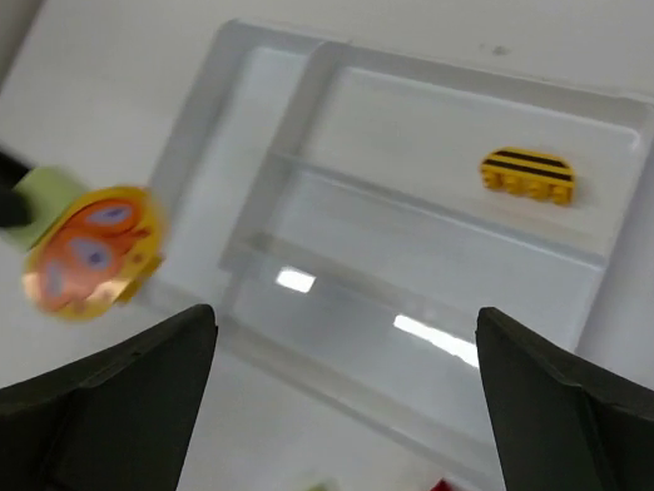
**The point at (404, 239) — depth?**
~14.7 inches

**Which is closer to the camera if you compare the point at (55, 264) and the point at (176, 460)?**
the point at (176, 460)

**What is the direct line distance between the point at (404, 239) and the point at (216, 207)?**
~7.1 inches

